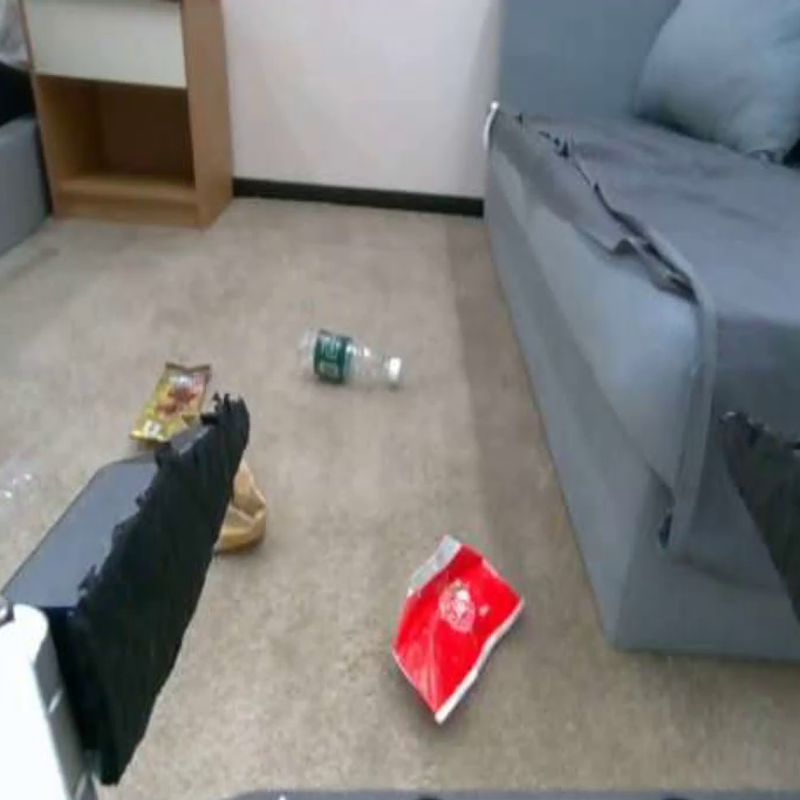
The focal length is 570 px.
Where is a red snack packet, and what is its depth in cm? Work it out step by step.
Location: (459, 607)
Endpoints: (408, 680), (487, 562)
Size in the image = sqrt((487 - 408)^2 + (680 - 562)^2) = 142 px
Physical size: about 14.0 cm
Depth = focal length * physical size / size in the image = 570 * 14.0 / 142 = 56.2 cm
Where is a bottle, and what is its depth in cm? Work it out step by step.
Location: (330, 355)
Endpoints: (298, 349), (400, 376)
Size in the image = sqrt((400 - 298)^2 + (376 - 349)^2) = 106 px
Physical size: about 17.9 cm
Depth = focal length * physical size / size in the image = 570 * 17.9 / 106 = 96.3 cm
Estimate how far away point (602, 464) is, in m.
0.63
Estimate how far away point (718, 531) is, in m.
0.47
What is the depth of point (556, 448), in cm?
82.8
